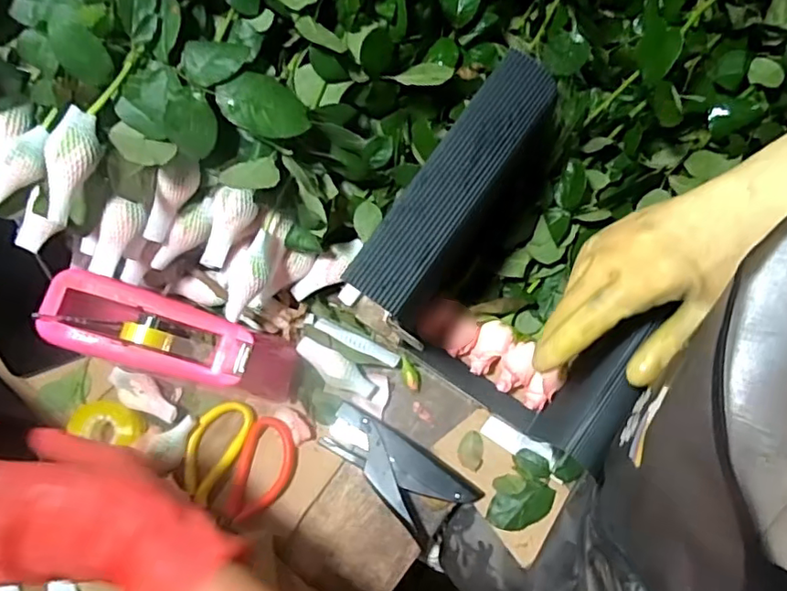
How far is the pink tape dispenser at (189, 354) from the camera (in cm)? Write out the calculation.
Edge pixels: (42, 300), (298, 381)
Physical size: about 24.5 cm
Apparent size = sqrt((298 - 42)^2 + (381 - 300)^2) = 269 px
Focal length: about 570 px
Distance = focal length * physical size / apparent size = 570 * 24.5 / 269 = 51.9 cm
